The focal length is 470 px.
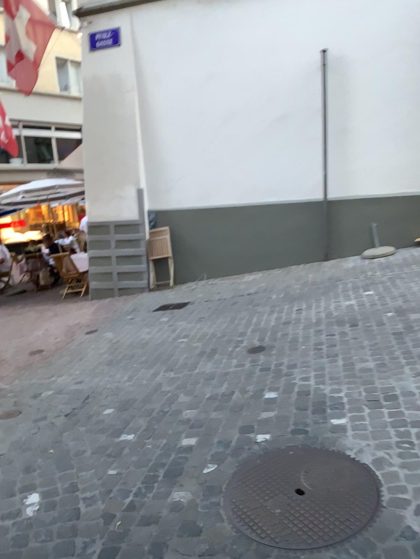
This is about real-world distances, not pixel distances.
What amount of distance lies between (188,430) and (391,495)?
1235 millimetres

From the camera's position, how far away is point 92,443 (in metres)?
2.84

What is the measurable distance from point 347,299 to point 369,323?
0.80 metres

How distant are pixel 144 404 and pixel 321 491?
1.56 m

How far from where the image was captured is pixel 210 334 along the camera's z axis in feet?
15.3

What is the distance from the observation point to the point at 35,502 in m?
2.29

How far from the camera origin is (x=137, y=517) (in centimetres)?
212

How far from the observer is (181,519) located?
2.06 meters

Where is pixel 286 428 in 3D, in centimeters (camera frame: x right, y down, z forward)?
(44, 88, 265)

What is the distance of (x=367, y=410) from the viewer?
2.68 m

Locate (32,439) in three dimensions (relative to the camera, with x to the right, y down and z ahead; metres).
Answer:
(-1.14, 1.07, 3.01)

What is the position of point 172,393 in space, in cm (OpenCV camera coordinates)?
(-27, 88, 344)

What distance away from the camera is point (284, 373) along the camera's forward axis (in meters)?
3.41

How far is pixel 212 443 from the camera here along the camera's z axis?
104 inches

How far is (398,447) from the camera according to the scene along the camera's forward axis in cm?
230

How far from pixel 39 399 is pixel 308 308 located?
106 inches

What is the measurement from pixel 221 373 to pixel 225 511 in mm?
1611
